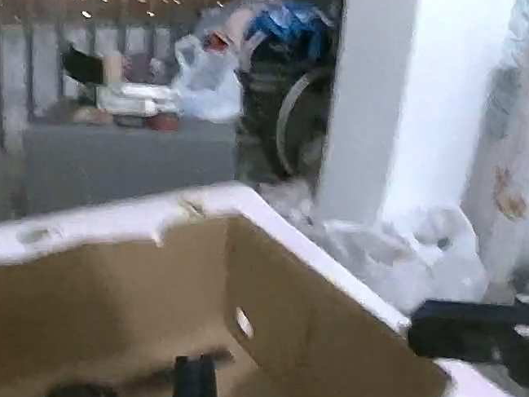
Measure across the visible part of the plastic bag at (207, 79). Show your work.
Actual span ≈ 17.7 cm
Edge pixels: (174, 79), (239, 79)
Span in pixels = 239 − 174 = 65 px
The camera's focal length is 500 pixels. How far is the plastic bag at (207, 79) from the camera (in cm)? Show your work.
Depth = focal length × actual span / span in pixels = 500 × 17.7 / 65 = 136.2 cm
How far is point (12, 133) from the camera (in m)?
2.175
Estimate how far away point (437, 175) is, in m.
1.458
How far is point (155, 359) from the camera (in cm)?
39.2
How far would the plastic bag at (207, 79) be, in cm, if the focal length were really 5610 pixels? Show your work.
Depth = focal length × actual span / span in pixels = 5610 × 17.7 / 65 = 1527.6 cm
